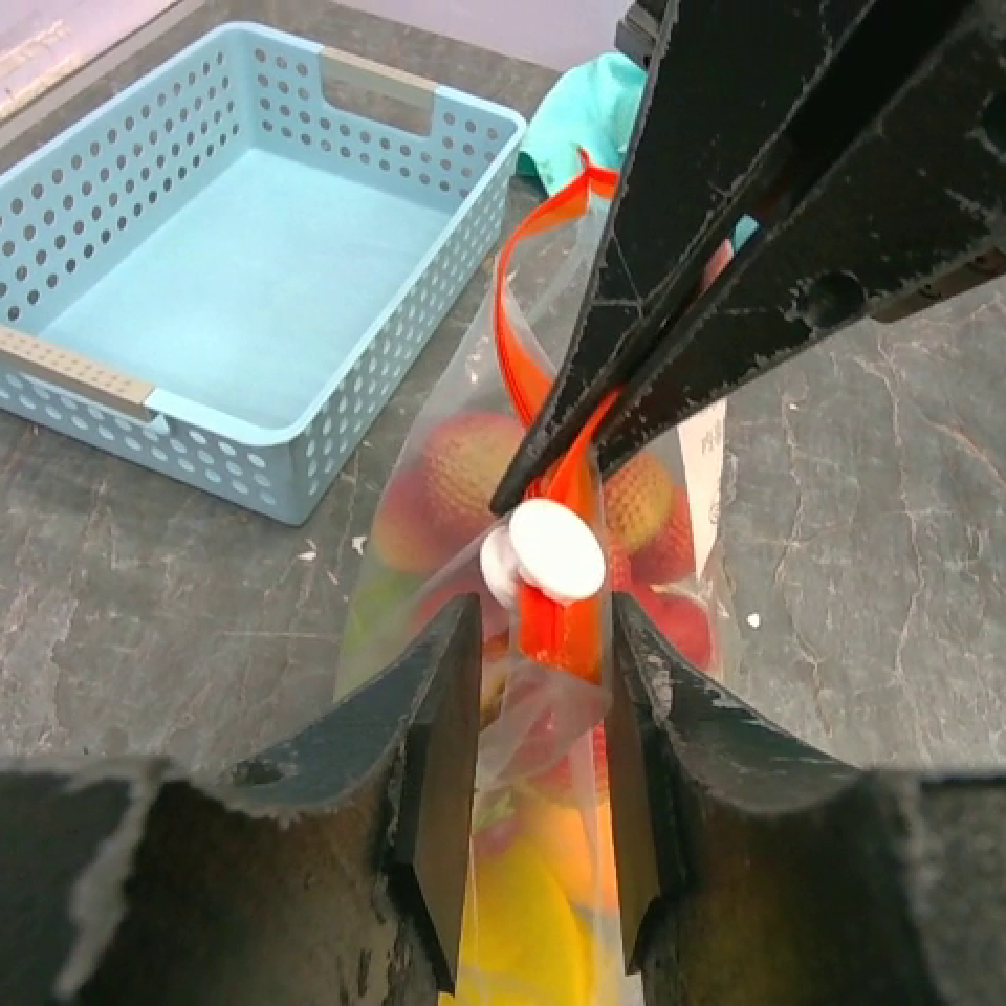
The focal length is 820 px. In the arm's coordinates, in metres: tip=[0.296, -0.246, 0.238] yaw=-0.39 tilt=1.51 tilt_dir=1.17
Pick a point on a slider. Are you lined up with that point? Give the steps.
Slider: at (558, 550)
Going straight down, the gripper lands at: (491, 874)
Gap right in the image ≈ -0.001 m
Gap up in the image ≈ -0.011 m (measured in the arm's xy plane; from this camera angle, the point appears above the landing spot)
Image right, in the arm's axes = (cos(yaw), sin(yaw)) = (cos(-0.39), sin(-0.39)) = (0.925, -0.380)
Image up, in the arm's axes = (-sin(yaw), cos(yaw)) = (0.380, 0.925)
Move = gap right × image right + gap up × image up = -0.001 × (0.925, -0.380) + (-0.011) × (0.380, 0.925) = (-0.005, -0.010) m
Target = tip + move = (0.296, -0.246) + (-0.005, -0.010) = (0.291, -0.256) m
Distance to move = √((-0.005)² + (-0.010)²) = 0.011 m
Lined up (within 0.02 m)? 0.011 < 0.02, so yes
